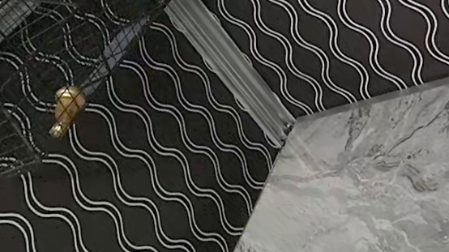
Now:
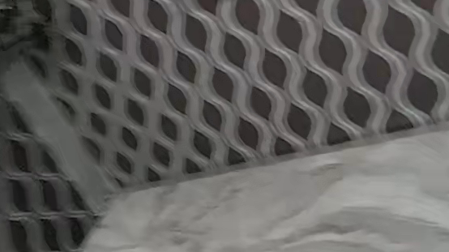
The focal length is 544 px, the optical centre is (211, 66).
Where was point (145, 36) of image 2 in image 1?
out of view
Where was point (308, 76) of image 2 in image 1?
out of view
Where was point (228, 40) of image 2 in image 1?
out of view
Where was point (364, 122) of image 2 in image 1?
out of view
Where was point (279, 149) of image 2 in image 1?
out of view
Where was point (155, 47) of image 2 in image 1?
out of view
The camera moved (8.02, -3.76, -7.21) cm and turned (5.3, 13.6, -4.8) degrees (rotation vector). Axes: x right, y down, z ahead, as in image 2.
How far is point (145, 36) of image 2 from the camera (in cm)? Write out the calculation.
Same point in image 1: out of view, so can't triangulate
Depth ≈ 76.4 cm
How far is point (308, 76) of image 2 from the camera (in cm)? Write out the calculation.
Same point in image 1: out of view, so can't triangulate
Depth ≈ 70.2 cm
